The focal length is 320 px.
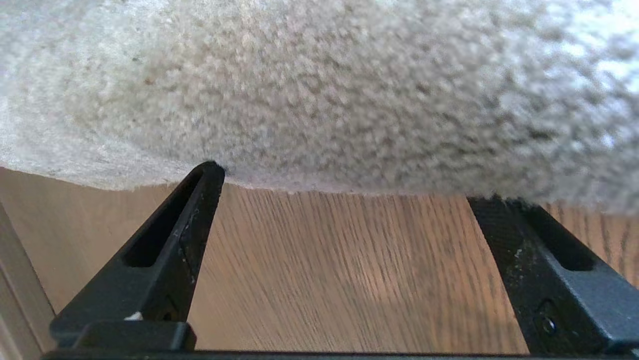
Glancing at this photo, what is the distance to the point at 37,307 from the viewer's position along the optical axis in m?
0.513
